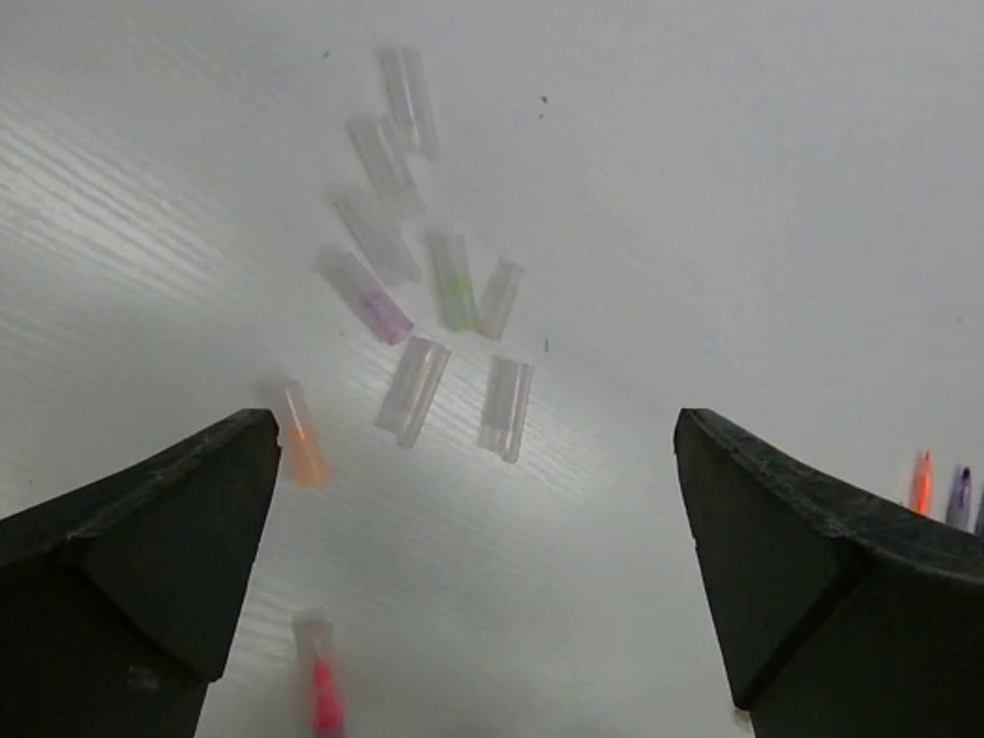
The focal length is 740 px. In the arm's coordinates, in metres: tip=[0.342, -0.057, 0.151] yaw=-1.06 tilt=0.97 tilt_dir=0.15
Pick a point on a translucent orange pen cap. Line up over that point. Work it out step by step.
Translucent orange pen cap: pixel (304, 454)
Going straight down, the gripper lands at: (315, 385)
Gap right in the image: about -0.004 m
Gap up in the image: about -0.026 m
Image right, in the arm's axes = (cos(yaw), sin(yaw)) = (cos(-1.06), sin(-1.06)) = (0.489, -0.872)
Image up, in the arm's axes = (-sin(yaw), cos(yaw)) = (0.872, 0.489)
Move = gap right * image right + gap up * image up = -0.004 * (0.489, -0.872) + (-0.026) * (0.872, 0.489) = (-0.025, -0.009) m
Goal = tip + move = (0.342, -0.057) + (-0.025, -0.009) = (0.317, -0.066) m
Length of the move = sqrt((-0.025)^2 + (-0.009)^2) = 0.027 m
Lined up before moving (within 0.02 m)? 0.027 >= 0.02, so no
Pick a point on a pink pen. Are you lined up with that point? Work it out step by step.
Pink pen: pixel (313, 632)
Going straight down, the gripper lands at: (315, 385)
Gap right in the image: about -0.001 m
Gap up in the image: about -0.096 m
Image right, in the arm's axes = (cos(yaw), sin(yaw)) = (cos(-1.06), sin(-1.06)) = (0.489, -0.872)
Image up, in the arm's axes = (-sin(yaw), cos(yaw)) = (0.872, 0.489)
Move = gap right * image right + gap up * image up = -0.001 * (0.489, -0.872) + (-0.096) * (0.872, 0.489) = (-0.084, -0.046) m
Goal = tip + move = (0.342, -0.057) + (-0.084, -0.046) = (0.258, -0.103) m
Length of the move = sqrt((-0.084)^2 + (-0.046)^2) = 0.096 m
Lined up (within 0.02 m)? 0.096 >= 0.02, so no
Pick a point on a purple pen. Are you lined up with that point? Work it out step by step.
Purple pen: pixel (958, 497)
Going straight down, the gripper lands at: (315, 385)
Gap right in the image: about 0.410 m
Gap up in the image: about -0.087 m
Image right, in the arm's axes = (cos(yaw), sin(yaw)) = (cos(-1.06), sin(-1.06)) = (0.489, -0.872)
Image up, in the arm's axes = (-sin(yaw), cos(yaw)) = (0.872, 0.489)
Move = gap right * image right + gap up * image up = 0.410 * (0.489, -0.872) + (-0.087) * (0.872, 0.489) = (0.125, -0.400) m
Goal = tip + move = (0.342, -0.057) + (0.125, -0.400) = (0.467, -0.457) m
Length of the move = sqrt(0.125^2 + (-0.400)^2) = 0.419 m
Lined up (within 0.02 m)? 0.419 >= 0.02, so no
